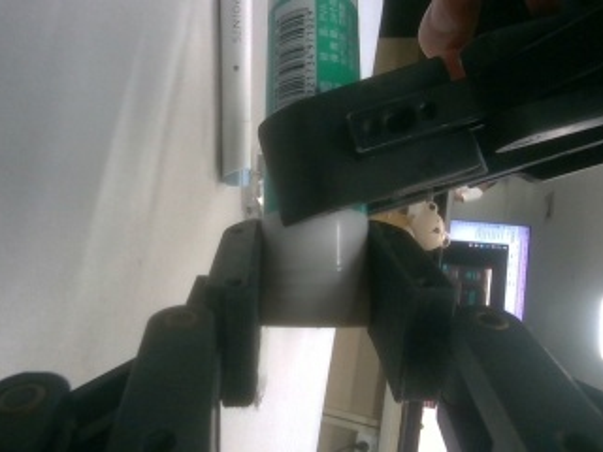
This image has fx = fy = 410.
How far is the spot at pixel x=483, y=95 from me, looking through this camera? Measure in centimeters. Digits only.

7.5

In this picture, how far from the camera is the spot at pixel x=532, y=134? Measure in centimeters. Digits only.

7.1

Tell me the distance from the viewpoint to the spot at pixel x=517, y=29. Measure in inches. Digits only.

2.8

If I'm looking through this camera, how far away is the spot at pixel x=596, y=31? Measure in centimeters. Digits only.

6.5

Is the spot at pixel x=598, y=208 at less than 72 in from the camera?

no

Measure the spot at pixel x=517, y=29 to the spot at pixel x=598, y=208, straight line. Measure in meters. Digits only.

3.012

